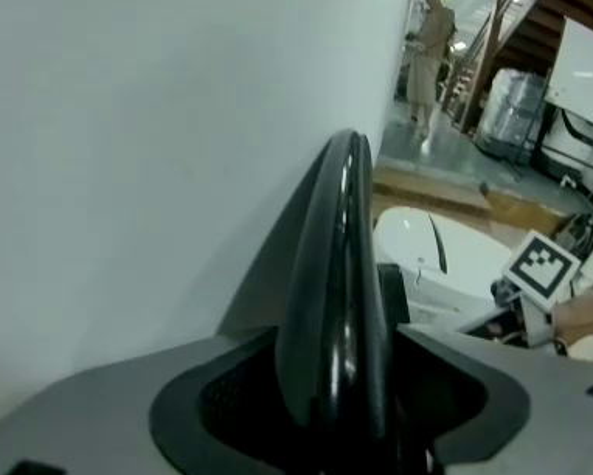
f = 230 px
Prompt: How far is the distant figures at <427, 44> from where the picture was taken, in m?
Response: 1.97

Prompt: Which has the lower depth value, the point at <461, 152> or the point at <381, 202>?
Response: point at <381, 202>

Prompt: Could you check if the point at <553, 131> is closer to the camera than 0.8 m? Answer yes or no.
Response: no

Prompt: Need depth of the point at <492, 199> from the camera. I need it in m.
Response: 1.54

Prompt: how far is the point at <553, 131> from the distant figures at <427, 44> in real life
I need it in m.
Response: 1.95

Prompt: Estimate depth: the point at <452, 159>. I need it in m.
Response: 1.97

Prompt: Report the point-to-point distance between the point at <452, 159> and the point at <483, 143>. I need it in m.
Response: 0.82

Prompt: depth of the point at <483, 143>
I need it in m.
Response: 2.17

